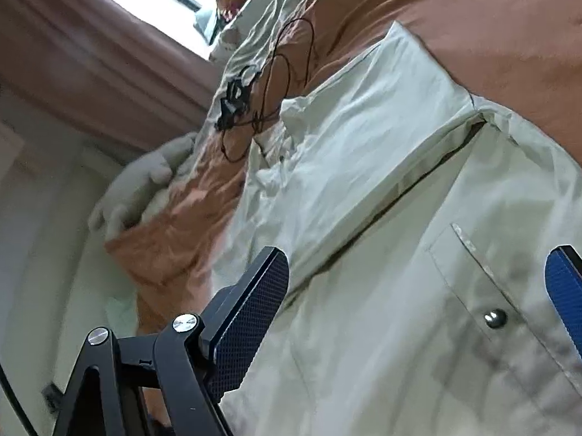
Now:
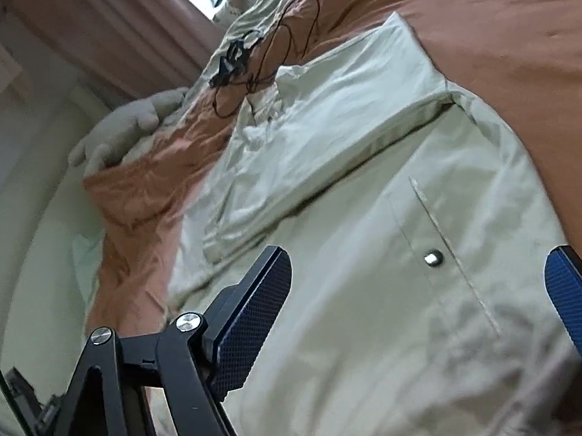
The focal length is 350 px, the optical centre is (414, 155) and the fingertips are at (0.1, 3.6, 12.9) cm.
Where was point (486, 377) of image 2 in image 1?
out of view
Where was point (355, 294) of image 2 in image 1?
[410, 367]
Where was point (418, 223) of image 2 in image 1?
[470, 279]
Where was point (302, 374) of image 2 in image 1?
out of view
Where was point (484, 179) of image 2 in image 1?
[540, 214]
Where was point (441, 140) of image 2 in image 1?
[479, 171]
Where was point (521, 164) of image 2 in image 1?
out of view
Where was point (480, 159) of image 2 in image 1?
[531, 189]
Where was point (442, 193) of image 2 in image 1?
[493, 238]
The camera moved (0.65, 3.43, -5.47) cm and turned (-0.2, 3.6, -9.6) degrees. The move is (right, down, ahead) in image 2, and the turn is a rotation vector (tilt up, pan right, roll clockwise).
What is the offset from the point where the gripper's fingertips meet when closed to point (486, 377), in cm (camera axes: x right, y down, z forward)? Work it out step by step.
In image 1: out of view, so can't triangulate
Depth ≈ 19.3 cm
Right of the camera ≈ 4.7 cm
Down from the camera ≈ 14.7 cm
Offset = (right, down, depth) - fingertips = (4.7, 14.7, 19.3) - (0.1, 3.6, 12.9) = (4.6, 11.1, 6.4) cm
Between the fingers? no
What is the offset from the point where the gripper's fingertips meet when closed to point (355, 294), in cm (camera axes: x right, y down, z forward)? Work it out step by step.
In image 1: (410, 367)
Lens distortion: too large to triangulate
Depth ≈ 27.9 cm
Right of the camera ≈ -5.0 cm
Down from the camera ≈ 11.9 cm
Offset = (right, down, depth) - fingertips = (-5.0, 11.9, 27.9) - (0.1, 3.6, 12.9) = (-5.1, 8.3, 15.0) cm
Between the fingers? no
